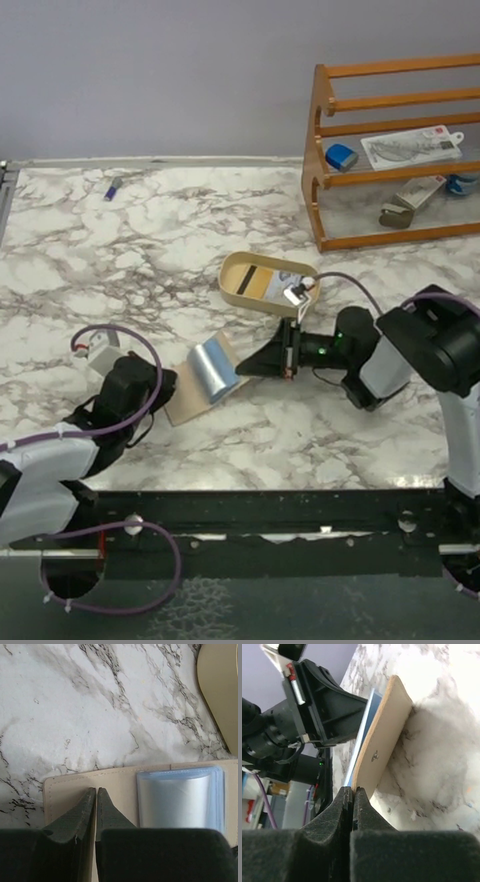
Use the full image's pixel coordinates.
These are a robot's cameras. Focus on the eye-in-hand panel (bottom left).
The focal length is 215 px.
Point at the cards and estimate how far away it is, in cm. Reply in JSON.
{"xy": [179, 800], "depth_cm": 15.7}
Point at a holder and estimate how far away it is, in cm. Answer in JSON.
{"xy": [112, 785], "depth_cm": 16.8}
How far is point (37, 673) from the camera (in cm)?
12.4
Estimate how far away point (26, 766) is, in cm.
12.4
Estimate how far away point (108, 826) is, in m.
0.08
